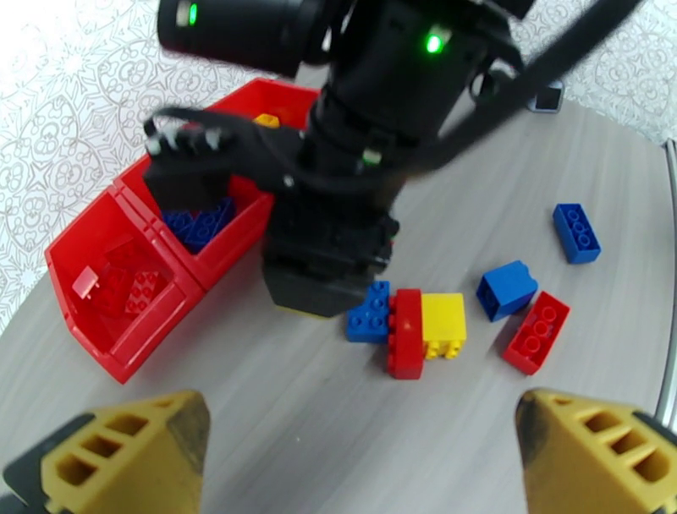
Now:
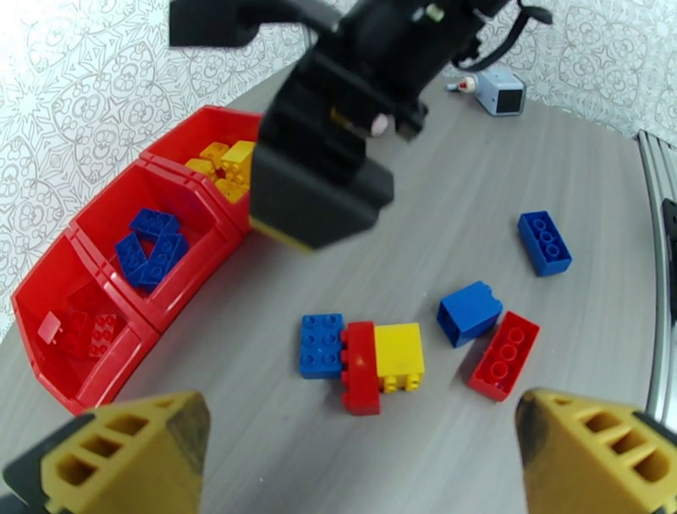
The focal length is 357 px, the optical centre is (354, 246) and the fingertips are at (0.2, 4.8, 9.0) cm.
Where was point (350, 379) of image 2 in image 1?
[397, 342]
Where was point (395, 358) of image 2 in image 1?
[440, 325]
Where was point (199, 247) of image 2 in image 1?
[248, 212]
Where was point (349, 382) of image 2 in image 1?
[395, 345]
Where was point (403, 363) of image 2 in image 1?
[446, 329]
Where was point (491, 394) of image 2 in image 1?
[523, 367]
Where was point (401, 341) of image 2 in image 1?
[446, 309]
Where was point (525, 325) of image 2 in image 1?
[556, 305]
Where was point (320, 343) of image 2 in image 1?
[368, 307]
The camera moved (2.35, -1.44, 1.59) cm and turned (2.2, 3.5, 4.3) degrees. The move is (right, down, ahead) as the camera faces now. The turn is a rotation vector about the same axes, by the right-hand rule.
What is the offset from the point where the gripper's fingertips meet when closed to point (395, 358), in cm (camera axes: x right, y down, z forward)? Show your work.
Match in image 1: (440, 325)
Lens distortion: too large to triangulate
Depth ~ 23.2 cm
Right of the camera ~ 2.8 cm
Down from the camera ~ 7.7 cm
From the fingertips = (right, down, depth) - fingertips = (2.8, 7.7, 23.2) - (0.2, 4.8, 9.0) = (2.6, 2.9, 14.2) cm
Is that point where the fingertips would close? no
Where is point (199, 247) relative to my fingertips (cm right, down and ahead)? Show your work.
Match in image 1: (248, 212)
Lens distortion: too large to triangulate
Depth ~ 29.6 cm
Right of the camera ~ -13.9 cm
Down from the camera ~ 0.1 cm
From the fingertips = (right, down, depth) - fingertips = (-13.9, 0.1, 29.6) - (0.2, 4.8, 9.0) = (-14.1, -4.7, 20.6) cm
Is that point where the fingertips would close? no
